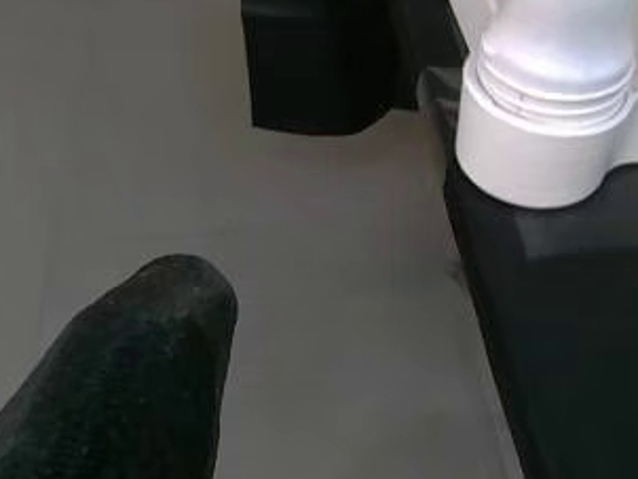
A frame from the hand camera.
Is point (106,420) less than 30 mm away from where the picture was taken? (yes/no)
no
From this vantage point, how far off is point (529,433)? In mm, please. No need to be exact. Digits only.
233
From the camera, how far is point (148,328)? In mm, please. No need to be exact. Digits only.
82
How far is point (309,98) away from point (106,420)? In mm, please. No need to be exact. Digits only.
971
